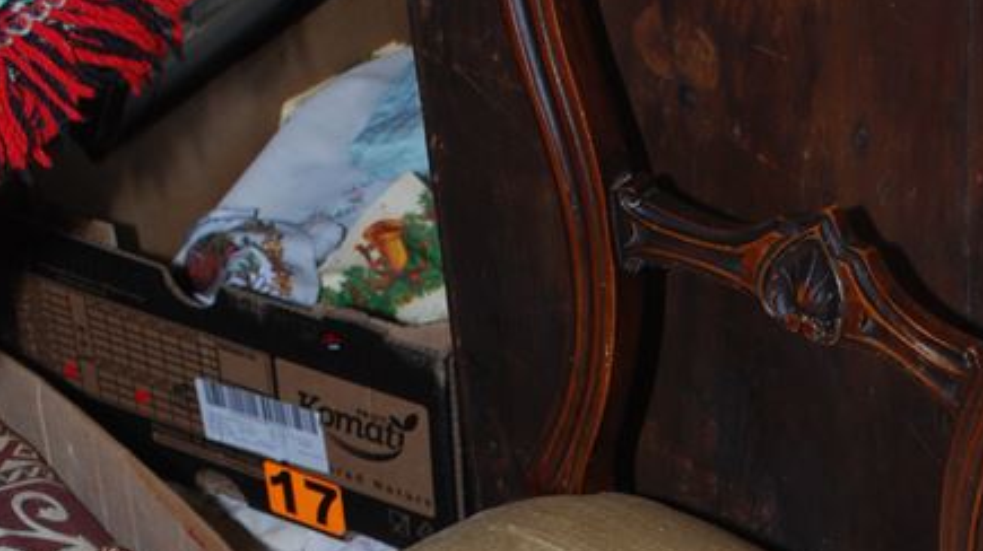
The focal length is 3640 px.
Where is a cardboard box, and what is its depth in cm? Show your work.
Pixel: (231, 342)
Opposite edges: (114, 152), (407, 540)
Apparent size = √((407 - 114)² + (540 - 152)²) = 486 px
Real size ≈ 31.0 cm
Distance from the camera = focal length · real size / apparent size = 3640 · 31.0 / 486 = 232.2 cm
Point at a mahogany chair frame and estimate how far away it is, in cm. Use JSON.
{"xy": [825, 305], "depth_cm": 172.0}
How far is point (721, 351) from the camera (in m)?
1.937
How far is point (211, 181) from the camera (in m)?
2.429
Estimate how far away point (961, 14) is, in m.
1.714
